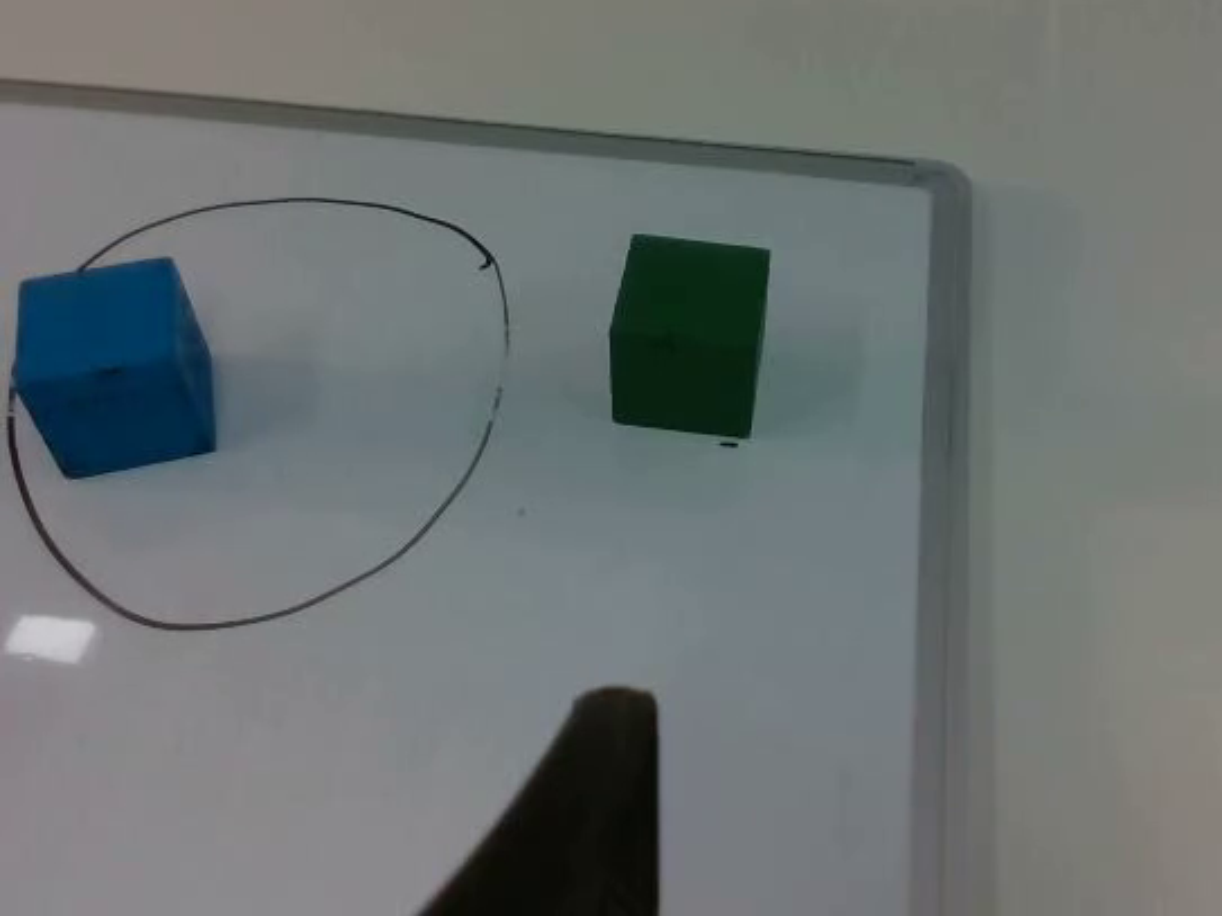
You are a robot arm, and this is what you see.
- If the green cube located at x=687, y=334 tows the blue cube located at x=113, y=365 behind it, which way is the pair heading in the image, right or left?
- Right.
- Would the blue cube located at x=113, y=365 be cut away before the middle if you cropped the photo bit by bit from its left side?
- Yes.
